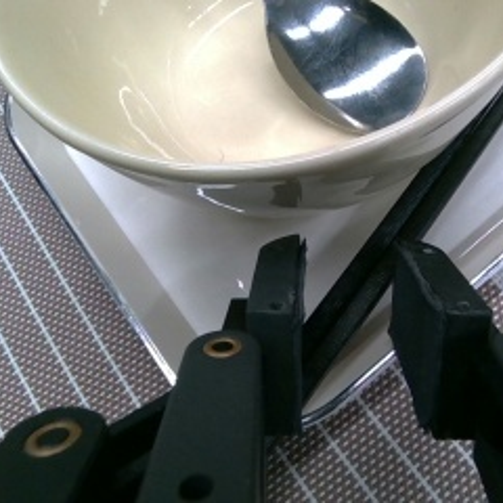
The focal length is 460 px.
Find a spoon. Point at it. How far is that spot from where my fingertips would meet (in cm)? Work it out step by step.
Where the fingertips would meet: at (349, 277), depth ≈ 11.2 cm
Spoon: at (346, 53), depth ≈ 12.3 cm
Forward = object depth - fingertip depth = 12.3 - 11.2 = 1.1 cm
Right of the fingertips ≈ 0.0 cm
Down from the fingertips ≈ -6.0 cm
Total distance = sqrt(forward^2 + right^2 + down^2) = sqrt(1.1^2 + 0.0^2 + (-6.0)^2) = 6.1 cm
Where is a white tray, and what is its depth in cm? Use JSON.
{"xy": [170, 246], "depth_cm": 14.3}
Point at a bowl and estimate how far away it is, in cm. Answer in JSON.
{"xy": [143, 78], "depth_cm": 13.2}
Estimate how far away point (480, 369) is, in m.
0.072
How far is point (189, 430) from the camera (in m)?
0.054
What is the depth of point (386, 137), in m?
0.070
